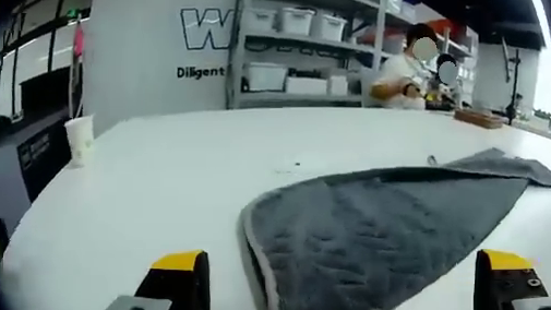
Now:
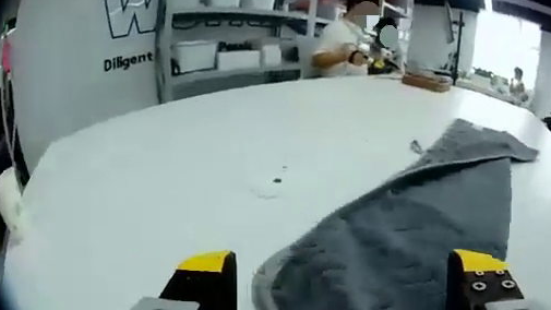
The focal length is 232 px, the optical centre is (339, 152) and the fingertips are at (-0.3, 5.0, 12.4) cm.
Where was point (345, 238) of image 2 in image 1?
[327, 193]
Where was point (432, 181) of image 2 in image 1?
[426, 182]
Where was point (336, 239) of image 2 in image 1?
[319, 192]
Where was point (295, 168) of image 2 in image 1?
[315, 158]
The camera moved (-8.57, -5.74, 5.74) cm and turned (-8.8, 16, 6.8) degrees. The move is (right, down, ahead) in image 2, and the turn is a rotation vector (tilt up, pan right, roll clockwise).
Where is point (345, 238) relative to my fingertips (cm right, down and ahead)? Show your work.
Match in image 1: (327, 193)
Lens distortion: small
Without the rotation = (327, 193) rotated by (8.8, -16, -6.8) degrees = (263, 163)
Shift in x = 263 − 345 = -82 px
Pixels from centre = 263 − 339 = -76 px
Depth = (focal length × move right − pixels from centre × move ahead) ÷ shift = (232 × (-8.57) − (-76) × 5.74) ÷ (-82) = (-1988.24 − (-436.24)) ÷ (-82) = -1552 ÷ (-82) = 18.9 cm
Right of the camera ≈ 0.5 cm
Down from the camera ≈ 7.4 cm
Offset = (right, down, depth) − fingertips = (0.5, 7.4, 18.9) − (-0.3, 5.0, 12.4) = (0.8, 2.4, 6.5) cm
Would the fingertips close on that exact spot? no
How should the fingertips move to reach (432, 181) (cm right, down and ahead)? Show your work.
Match in image 1: (426, 182)
Lens distortion: small
Without the rotation = (426, 182) rotated by (8.8, -16, -6.8) degrees = (358, 139)
Shift in x = 358 − 432 = -74 px
Pixels from centre = 358 − 339 = 19 px
Depth = (focal length × move right − pixels from centre × move ahead) ÷ shift = (232 × (-8.57) − 19 × 5.74) ÷ (-74) = (-1988.24 − 109.06) ÷ (-74) = -2097.3 ÷ (-74) = 28.3 cm
Right of the camera ≈ 12.2 cm
Down from the camera ≈ 3.8 cm
Offset = (right, down, depth) − fingertips = (12.2, 3.8, 28.3) − (-0.3, 5.0, 12.4) = (12.5, -1.2, 15.9) cm
Would the fingertips close on that exact spot? no
